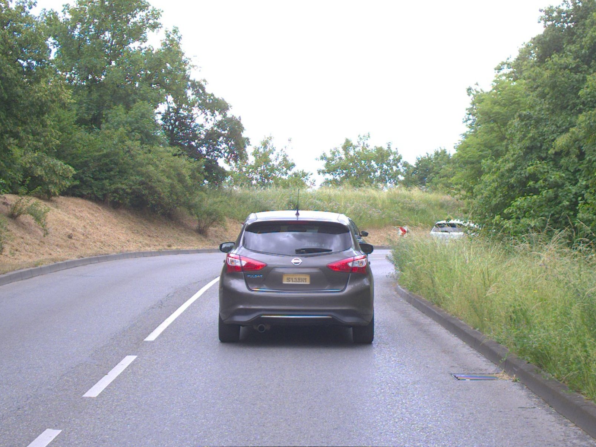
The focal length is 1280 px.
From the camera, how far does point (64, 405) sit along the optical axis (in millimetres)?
9830

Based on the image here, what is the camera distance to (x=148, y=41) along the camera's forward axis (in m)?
55.7

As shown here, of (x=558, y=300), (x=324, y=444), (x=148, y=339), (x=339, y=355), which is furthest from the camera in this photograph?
(x=148, y=339)

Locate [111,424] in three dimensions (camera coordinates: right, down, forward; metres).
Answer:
(-1.33, 1.42, 9.07)

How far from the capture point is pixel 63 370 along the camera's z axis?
12.1 metres

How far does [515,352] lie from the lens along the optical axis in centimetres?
1271

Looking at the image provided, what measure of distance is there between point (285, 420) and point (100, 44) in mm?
45609

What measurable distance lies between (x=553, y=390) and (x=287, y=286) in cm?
407

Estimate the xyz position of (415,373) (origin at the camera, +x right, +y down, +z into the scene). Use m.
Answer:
(1.13, 1.43, 12.31)

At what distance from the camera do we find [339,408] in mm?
10021

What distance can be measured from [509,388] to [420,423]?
1.90 m

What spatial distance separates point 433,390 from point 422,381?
62 cm

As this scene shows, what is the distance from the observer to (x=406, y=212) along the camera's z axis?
68288mm

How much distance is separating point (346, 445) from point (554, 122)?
16153 millimetres

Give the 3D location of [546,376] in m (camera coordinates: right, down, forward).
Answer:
(2.11, 1.29, 10.86)

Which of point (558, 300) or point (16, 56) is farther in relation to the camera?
point (16, 56)

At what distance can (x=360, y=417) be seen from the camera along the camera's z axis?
9.59 metres

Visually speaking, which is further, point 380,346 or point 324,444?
point 380,346

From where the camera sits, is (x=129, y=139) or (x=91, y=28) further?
(x=91, y=28)

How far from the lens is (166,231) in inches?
1908

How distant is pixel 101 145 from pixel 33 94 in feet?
36.0

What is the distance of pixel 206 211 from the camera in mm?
51792

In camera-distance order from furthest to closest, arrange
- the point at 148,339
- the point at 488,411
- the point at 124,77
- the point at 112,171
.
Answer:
the point at 124,77 > the point at 112,171 > the point at 148,339 > the point at 488,411
